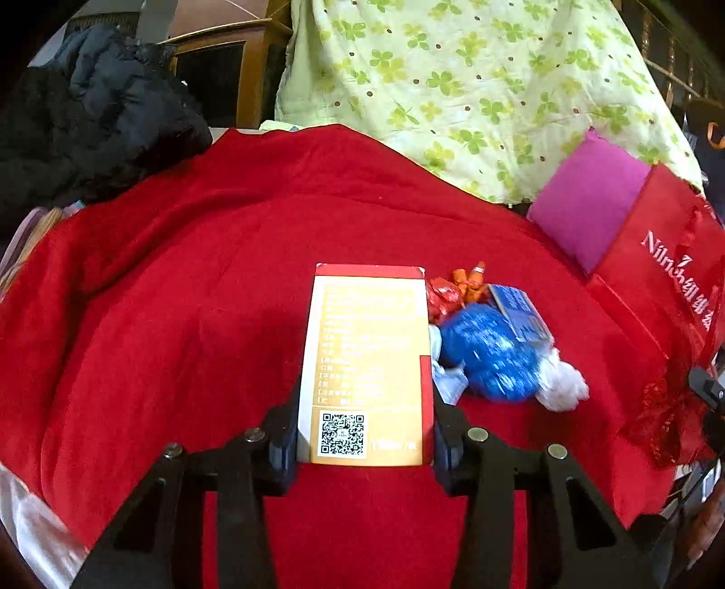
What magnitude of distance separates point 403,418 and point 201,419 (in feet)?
0.550

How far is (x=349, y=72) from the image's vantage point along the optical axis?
0.593 m

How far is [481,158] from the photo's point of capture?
74.2 centimetres

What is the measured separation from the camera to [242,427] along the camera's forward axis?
17.8 cm

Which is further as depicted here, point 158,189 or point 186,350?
point 158,189

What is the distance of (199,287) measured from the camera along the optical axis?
0.260m

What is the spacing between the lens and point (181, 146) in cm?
33.4

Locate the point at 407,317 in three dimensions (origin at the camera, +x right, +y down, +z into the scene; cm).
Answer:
(1.7, 0.2, 10.3)

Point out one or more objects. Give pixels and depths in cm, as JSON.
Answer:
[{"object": "red blanket", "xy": [158, 295], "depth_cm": 24.1}]

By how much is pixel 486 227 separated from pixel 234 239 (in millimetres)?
458

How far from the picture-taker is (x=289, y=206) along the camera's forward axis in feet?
1.357

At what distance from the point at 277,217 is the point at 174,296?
200 mm

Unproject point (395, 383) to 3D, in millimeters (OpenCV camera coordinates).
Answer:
(11, 25, 91)

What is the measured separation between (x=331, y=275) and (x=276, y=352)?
0.140 metres

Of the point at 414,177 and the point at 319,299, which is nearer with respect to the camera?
the point at 319,299

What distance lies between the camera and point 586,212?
46.7 centimetres

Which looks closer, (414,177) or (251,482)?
(251,482)

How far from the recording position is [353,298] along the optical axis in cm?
10.7
